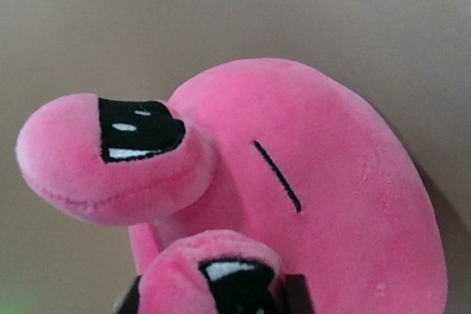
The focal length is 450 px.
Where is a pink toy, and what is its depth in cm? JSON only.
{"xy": [263, 150], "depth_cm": 17.2}
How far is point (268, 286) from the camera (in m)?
0.130
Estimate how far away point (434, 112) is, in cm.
26.5
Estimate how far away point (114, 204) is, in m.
0.134
